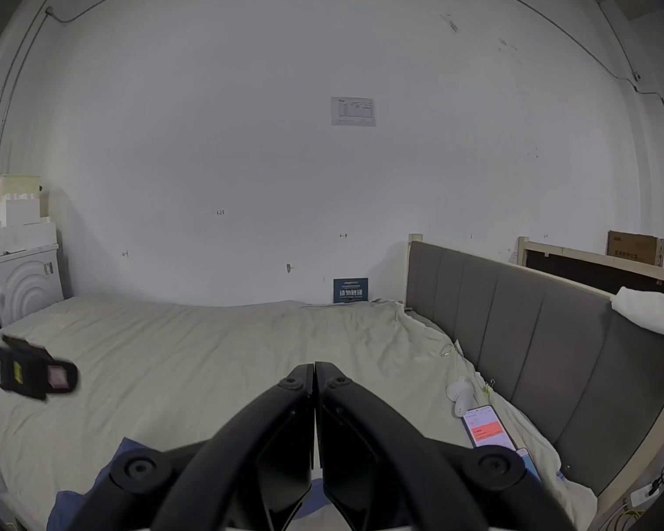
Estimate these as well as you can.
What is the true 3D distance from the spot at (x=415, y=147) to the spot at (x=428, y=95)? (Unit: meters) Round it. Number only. 0.34
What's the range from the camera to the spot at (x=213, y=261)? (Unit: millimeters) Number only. 1162
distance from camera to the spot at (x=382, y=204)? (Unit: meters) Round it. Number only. 1.19
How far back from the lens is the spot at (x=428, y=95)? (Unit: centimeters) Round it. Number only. 110
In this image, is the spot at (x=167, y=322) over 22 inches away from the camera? Yes
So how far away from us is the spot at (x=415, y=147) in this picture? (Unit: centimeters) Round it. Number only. 115
